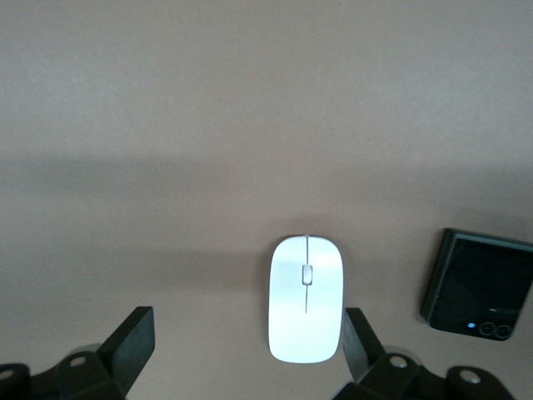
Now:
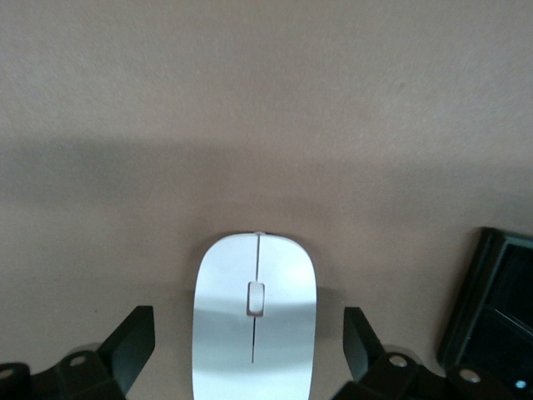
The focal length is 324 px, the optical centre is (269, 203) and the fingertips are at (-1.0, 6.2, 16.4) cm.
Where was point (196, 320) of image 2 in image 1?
[271, 287]
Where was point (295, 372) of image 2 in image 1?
[331, 319]
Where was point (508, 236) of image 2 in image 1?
[457, 233]
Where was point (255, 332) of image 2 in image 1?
[307, 294]
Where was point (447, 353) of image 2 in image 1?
[425, 307]
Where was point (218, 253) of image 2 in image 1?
[283, 249]
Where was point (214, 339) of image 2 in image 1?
[283, 297]
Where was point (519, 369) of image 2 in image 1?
[469, 315]
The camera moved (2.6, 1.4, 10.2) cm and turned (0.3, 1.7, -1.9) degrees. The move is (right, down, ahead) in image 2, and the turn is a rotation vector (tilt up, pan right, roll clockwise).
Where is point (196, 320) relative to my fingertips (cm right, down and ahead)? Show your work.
Match in image 1: (271, 287)
Lens distortion: small
Corrected for the turn = (271, 287) rotated by (-0.3, -1.7, 1.9) degrees = (259, 289)
Shift in x = 259 - 196 = 63 px
Pixels from centre = 259 - 269 = -10 px
Depth = (focal length * move right - pixels from centre * move ahead) / shift = (324 * 2.6 - (-10) * 10.2) / 63 = (842.4 - (-102)) / 63 = 944.4 / 63 = 15.0 cm
Right of the camera = (x - centre x) * depth / focal length = (196 - 269) * 15.0 / 324 = -3.4 cm
Down from the camera = (y - centre y) * depth / focal length = (320 - 203) * 15.0 / 324 = 5.4 cm
From the fingertips = (right, down, depth) - fingertips = (-3.4, 5.4, 15.0) - (-1.0, 6.2, 16.4) = (-2.4, -0.8, -1.4) cm
Between the fingers? maybe
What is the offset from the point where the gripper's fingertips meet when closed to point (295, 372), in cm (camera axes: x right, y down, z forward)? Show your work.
Match in image 1: (331, 319)
Lens distortion: small
Corrected for the turn = (331, 319) rotated by (-0.3, -1.7, 1.9) degrees = (317, 322)
Shift in y = 322 - 372 = -50 px
Pixels from centre = 322 - 203 = 119 px
Depth = (focal length * move down - pixels from centre * move ahead) / shift = (324 * 1.4 - 119 * 10.2) / (-50) = (453.6 - 1213.8) / (-50) = -760.2 / (-50) = 15.2 cm
Right of the camera = (x - centre x) * depth / focal length = (295 - 269) * 15.2 / 324 = 1.2 cm
Down from the camera = (y - centre y) * depth / focal length = (372 - 203) * 15.2 / 324 = 7.9 cm
From the fingertips = (right, down, depth) - fingertips = (1.2, 7.9, 15.2) - (-1.0, 6.2, 16.4) = (2.2, 1.7, -1.2) cm
Between the fingers? maybe
